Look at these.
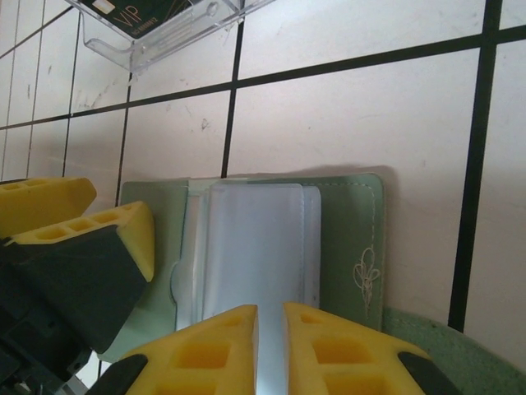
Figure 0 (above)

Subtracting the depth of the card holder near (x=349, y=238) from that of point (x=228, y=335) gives -3.9 centimeters.
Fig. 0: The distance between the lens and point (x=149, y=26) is 19.4 centimeters.
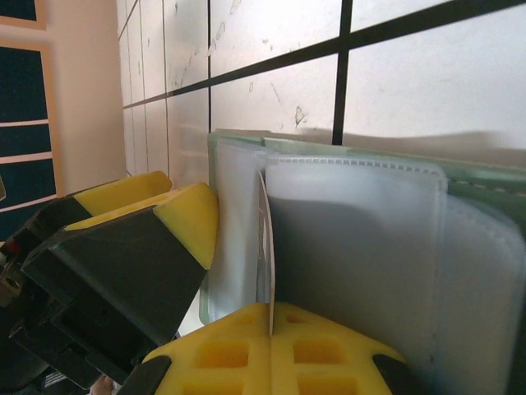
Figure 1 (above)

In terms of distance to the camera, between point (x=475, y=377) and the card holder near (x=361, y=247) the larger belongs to the card holder near (x=361, y=247).
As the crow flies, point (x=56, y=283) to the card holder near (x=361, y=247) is 10.3 centimeters.
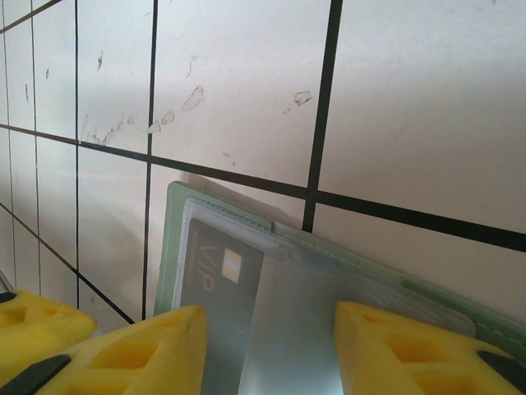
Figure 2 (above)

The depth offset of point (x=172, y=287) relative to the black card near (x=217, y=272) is 2.1 centimeters.
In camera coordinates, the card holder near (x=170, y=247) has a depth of 14.6 centimeters.
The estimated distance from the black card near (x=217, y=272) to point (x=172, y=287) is 3.4 centimeters.
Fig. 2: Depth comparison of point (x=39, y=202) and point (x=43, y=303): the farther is point (x=39, y=202).
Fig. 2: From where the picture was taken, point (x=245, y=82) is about 11.9 centimeters away.
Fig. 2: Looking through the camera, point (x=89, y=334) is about 15.0 centimeters away.
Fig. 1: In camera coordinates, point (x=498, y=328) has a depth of 5.6 centimeters.
